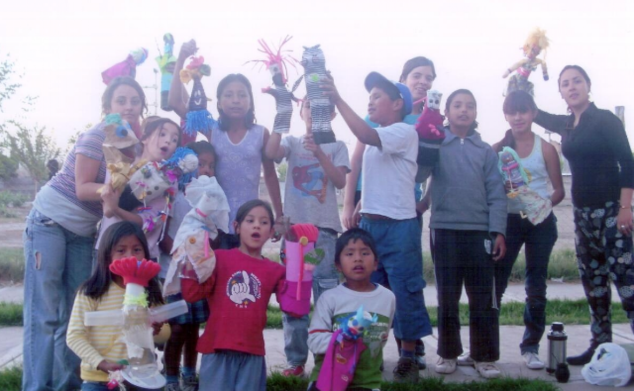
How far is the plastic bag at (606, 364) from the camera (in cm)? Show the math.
Opposite edges: (581, 370), (632, 370)
Physical size across the line of sight: about 30.9 cm
Size in pixels = 632 - 581 = 51 px
Focal length: about 610 px
Depth = focal length * physical size / size in pixels = 610 * 30.9 / 51 = 369.6 cm
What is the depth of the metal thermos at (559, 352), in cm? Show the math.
Opposite edges: (554, 322), (558, 382)
Physical size across the line of sight: about 37.4 cm
Size in pixels = sqrt((558 - 554)^2 + (382 - 322)^2) = 60 px
Depth = focal length * physical size / size in pixels = 610 * 37.4 / 60 = 380.2 cm
